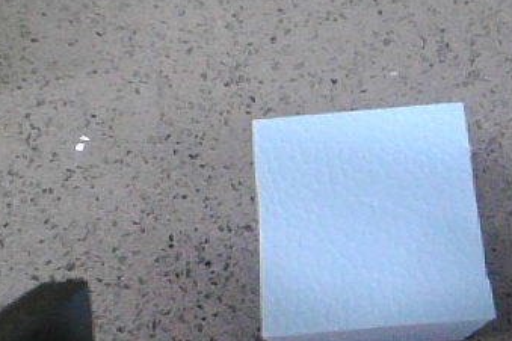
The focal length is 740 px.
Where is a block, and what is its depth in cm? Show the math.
Pixel: (372, 254)
Edges: (260, 238), (478, 219)
Apparent size = sqrt((478 - 260)^2 + (238 - 219)^2) = 219 px
Actual size: about 5.8 cm
Distance = focal length * actual size / apparent size = 740 * 5.8 / 219 = 19.6 cm
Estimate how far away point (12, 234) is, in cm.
26.3
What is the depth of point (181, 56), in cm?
28.7
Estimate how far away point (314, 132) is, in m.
0.207
